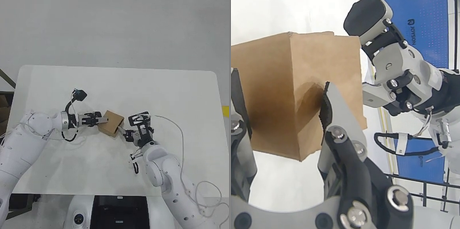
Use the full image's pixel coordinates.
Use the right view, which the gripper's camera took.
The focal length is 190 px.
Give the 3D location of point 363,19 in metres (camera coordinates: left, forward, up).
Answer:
(-0.025, 0.246, 0.122)

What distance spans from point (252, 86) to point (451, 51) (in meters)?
3.48

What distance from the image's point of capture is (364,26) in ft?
0.82

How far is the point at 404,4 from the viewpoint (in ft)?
8.80

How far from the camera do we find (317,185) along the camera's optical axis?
13.66 inches

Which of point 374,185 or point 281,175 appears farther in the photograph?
point 281,175

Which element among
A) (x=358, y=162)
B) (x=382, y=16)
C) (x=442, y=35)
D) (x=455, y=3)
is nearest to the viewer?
(x=358, y=162)

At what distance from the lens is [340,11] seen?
0.42m

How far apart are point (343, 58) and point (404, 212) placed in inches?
4.28

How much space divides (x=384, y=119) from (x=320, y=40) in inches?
163.73

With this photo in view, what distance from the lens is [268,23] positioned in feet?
0.64

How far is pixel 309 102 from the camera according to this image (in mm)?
122

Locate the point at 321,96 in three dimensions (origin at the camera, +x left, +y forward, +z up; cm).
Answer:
(1.6, 13.3, 1.2)

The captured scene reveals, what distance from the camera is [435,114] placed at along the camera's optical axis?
0.932 feet

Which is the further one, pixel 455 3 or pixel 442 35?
pixel 442 35

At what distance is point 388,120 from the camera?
425.8cm

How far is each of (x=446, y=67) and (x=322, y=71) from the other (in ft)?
11.31
